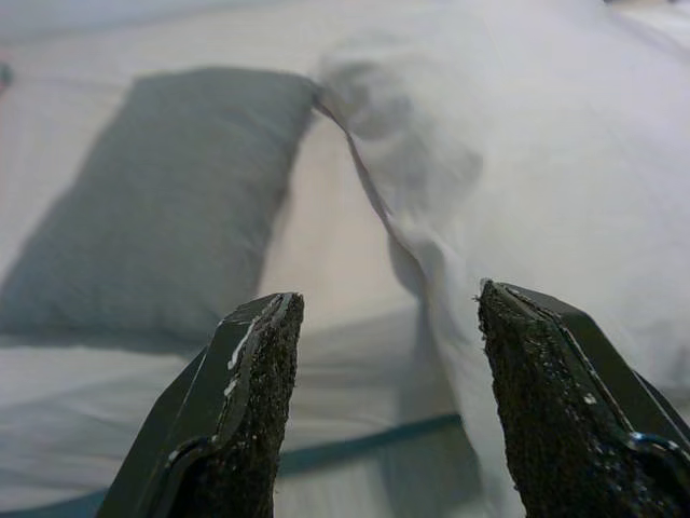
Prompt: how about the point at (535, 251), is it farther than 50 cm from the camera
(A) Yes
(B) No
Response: (B)

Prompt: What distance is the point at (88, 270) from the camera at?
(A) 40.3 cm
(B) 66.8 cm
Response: (A)

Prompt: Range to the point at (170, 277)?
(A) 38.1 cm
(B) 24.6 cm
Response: (A)

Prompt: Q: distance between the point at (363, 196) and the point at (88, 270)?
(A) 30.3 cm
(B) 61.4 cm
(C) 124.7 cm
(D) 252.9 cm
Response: (A)

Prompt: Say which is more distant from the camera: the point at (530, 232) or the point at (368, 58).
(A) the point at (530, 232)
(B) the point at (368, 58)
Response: (B)

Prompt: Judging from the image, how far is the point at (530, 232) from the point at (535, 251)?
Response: 1.6 cm

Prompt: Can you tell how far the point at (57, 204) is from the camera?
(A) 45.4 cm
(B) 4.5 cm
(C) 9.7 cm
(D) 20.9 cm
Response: (A)

